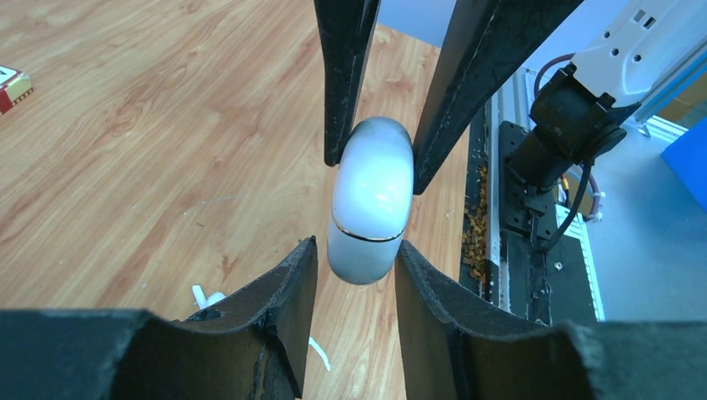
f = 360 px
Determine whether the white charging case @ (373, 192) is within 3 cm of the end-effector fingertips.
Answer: No
